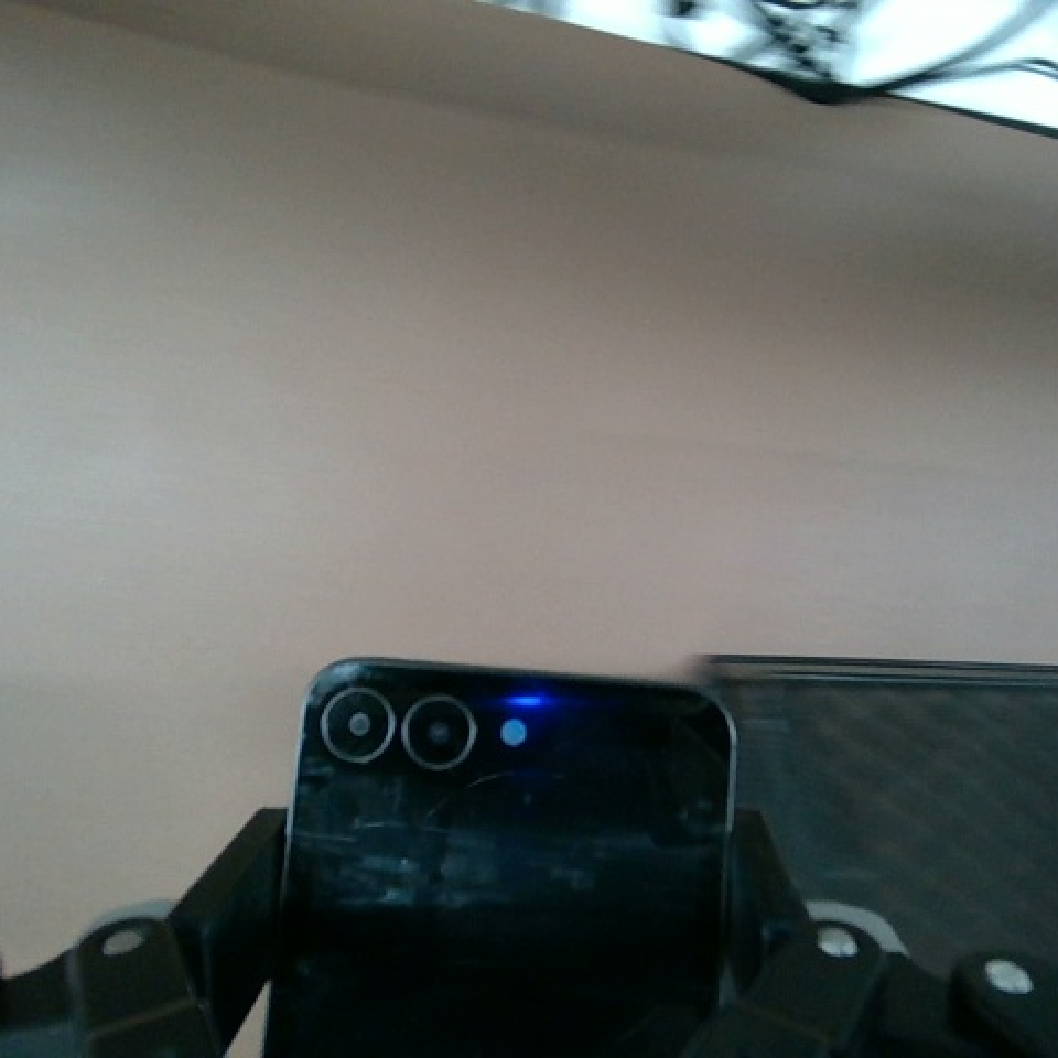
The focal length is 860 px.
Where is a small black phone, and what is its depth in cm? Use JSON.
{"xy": [505, 876], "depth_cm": 13.7}
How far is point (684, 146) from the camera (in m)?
0.384
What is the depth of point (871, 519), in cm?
39.4
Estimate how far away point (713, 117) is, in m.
0.389
